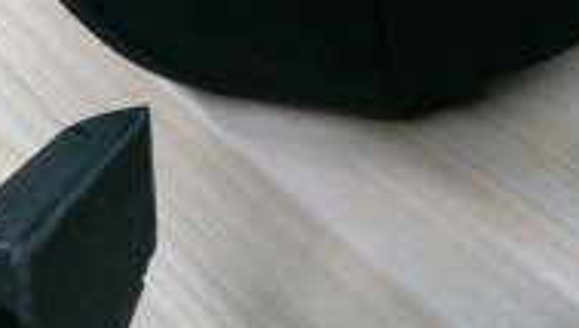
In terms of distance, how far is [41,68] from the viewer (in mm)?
178

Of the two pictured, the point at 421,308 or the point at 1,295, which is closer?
the point at 1,295

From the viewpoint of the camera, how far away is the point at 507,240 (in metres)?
0.13

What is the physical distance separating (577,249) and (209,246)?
72 millimetres

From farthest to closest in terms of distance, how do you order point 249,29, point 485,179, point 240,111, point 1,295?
point 240,111
point 485,179
point 249,29
point 1,295

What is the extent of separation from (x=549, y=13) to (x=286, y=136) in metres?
0.06

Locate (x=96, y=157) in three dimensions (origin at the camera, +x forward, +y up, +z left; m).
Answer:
(0.081, 0.001, 0.023)

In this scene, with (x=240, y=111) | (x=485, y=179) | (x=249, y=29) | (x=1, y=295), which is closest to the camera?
(x=1, y=295)

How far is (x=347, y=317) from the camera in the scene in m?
0.13

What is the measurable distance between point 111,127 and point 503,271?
77 mm

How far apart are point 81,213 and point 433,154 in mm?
86

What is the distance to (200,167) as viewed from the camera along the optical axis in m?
0.15

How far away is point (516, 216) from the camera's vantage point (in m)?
0.13

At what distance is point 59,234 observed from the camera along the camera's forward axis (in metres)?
0.07

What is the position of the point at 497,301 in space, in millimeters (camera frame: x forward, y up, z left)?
(123, -25, -38)

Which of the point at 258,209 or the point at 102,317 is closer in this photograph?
the point at 102,317

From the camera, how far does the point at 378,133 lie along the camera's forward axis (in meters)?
0.15

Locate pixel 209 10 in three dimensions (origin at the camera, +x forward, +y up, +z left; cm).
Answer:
(11.3, 2.6, 1.3)

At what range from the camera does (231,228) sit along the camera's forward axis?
0.465ft

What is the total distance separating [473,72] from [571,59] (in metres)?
0.04

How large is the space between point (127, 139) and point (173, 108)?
0.08m

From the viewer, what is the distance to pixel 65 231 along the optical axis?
2.78 inches

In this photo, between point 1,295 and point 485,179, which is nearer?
point 1,295
